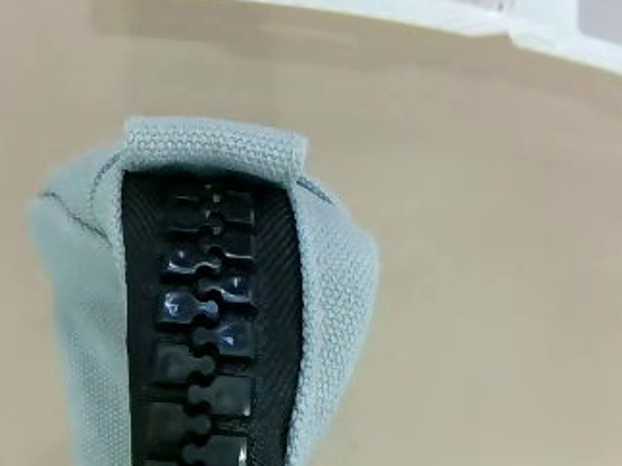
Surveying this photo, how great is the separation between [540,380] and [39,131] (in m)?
0.313

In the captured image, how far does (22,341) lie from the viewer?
325 mm

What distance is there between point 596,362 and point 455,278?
118 millimetres

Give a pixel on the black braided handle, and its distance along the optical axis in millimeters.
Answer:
[197,393], 83 millimeters

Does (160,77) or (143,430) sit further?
(160,77)

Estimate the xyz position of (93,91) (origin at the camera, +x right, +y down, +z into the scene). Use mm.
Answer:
(-103, -71, 325)

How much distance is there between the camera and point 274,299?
92 mm

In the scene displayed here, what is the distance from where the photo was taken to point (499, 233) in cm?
38.6

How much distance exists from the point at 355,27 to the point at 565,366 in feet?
0.761

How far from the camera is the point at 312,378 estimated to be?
101mm

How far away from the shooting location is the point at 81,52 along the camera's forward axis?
1.056 ft

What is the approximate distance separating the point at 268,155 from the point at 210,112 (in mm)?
248

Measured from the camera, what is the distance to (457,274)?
1.250 feet

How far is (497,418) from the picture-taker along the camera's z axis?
0.397 meters

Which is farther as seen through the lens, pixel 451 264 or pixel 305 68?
pixel 451 264

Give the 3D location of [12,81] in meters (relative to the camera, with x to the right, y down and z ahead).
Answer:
(-0.141, -0.077, 0.314)

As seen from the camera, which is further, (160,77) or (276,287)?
(160,77)

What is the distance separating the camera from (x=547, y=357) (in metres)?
0.402
